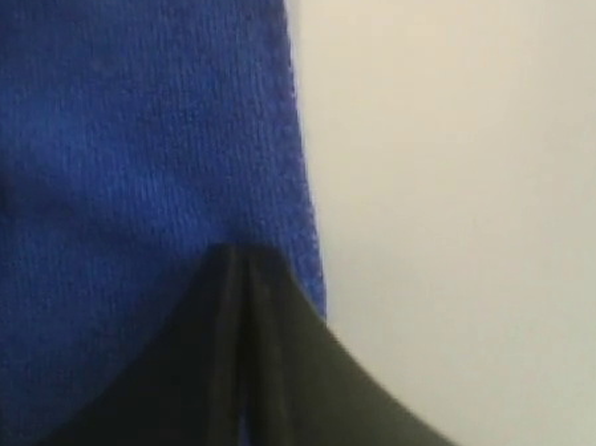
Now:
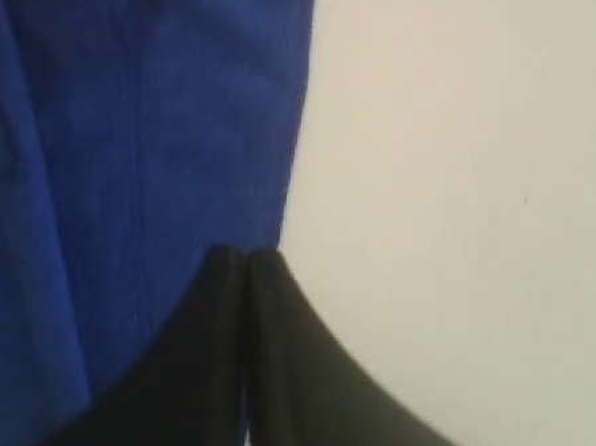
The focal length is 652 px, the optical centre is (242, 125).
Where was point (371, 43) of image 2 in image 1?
[413, 241]
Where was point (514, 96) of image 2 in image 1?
out of view
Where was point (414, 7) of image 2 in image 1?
[499, 161]
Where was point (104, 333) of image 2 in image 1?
out of view
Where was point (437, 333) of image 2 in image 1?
out of view
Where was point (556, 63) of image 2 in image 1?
out of view
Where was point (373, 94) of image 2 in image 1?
[430, 348]
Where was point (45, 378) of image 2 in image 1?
out of view
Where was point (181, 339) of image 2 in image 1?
on the gripper
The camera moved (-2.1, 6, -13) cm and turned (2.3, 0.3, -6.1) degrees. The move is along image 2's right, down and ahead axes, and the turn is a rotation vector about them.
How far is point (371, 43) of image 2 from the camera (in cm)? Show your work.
In image 1: (413, 241)
Lens distortion: small
Without the rotation = (413, 241) rotated by (-2.3, -0.3, 6.1) degrees = (396, 286)
Parallax in y = 286 - 43 = 243 px
Pixels from centre = 286 - 125 = 161 px
Depth = (focal length * move down - pixels from centre * move ahead) / parallax = (652 * 6 - 161 * (-13)) / 243 = (3912 - (-2093)) / 243 = 6005 / 243 = 24.7 cm
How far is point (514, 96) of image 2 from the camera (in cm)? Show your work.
In image 1: out of view, so can't triangulate
Estimated depth: about 24.2 cm
